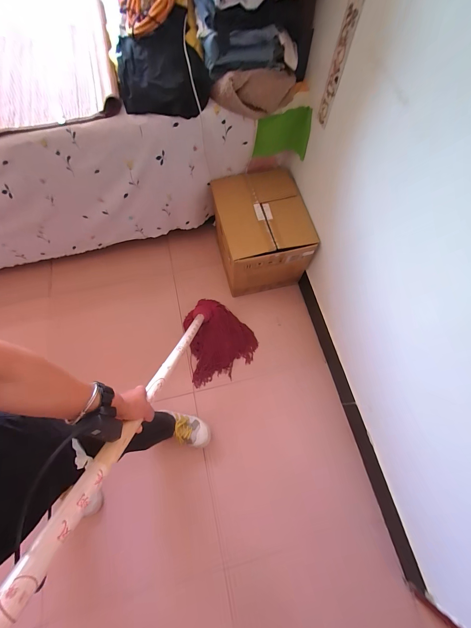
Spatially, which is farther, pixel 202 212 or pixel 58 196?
pixel 202 212

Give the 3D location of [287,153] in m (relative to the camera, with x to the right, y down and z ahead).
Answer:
(0.197, -0.611, 0.968)

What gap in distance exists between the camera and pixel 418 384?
0.956m

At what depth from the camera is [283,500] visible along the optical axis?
1.080 meters

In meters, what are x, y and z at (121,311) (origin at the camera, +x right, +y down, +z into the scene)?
(-0.573, -0.014, 1.276)

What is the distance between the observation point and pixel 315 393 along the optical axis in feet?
3.761

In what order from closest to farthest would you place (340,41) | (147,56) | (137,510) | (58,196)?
(340,41) → (147,56) → (58,196) → (137,510)

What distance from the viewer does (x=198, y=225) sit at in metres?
1.280

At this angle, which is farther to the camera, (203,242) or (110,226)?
(203,242)

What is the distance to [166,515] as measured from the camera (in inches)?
42.40

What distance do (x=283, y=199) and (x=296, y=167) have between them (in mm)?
123

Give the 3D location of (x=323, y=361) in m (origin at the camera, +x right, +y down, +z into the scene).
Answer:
(0.400, 0.218, 1.160)

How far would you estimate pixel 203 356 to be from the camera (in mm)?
1125

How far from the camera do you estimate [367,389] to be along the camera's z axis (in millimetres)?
1044

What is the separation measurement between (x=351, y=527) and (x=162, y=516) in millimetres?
764

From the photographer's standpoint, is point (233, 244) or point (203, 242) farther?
point (203, 242)

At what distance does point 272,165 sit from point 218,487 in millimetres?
1429

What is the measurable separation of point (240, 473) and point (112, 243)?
1244 mm

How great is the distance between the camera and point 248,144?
940mm

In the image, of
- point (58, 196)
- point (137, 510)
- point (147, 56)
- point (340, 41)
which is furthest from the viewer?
point (137, 510)

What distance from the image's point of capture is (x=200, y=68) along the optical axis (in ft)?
2.545

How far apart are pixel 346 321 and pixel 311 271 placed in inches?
10.64

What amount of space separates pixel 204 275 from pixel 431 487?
1201mm
